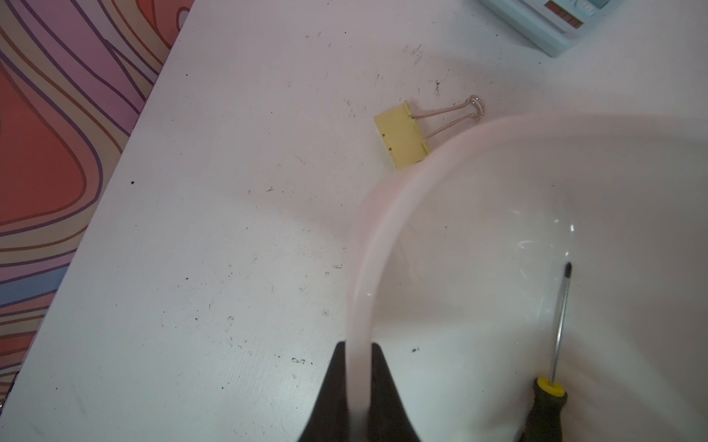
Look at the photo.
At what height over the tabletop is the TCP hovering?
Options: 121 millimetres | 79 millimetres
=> 121 millimetres
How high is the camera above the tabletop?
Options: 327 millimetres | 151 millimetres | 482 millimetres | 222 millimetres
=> 222 millimetres
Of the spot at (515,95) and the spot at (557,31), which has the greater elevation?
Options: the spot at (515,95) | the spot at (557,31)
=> the spot at (557,31)
